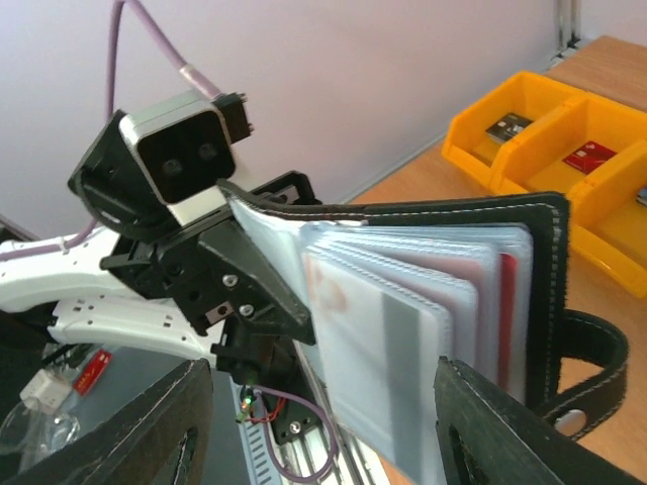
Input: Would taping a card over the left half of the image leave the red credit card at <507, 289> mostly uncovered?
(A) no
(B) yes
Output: (B)
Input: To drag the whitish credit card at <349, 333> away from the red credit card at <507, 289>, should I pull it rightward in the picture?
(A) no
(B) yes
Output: (A)
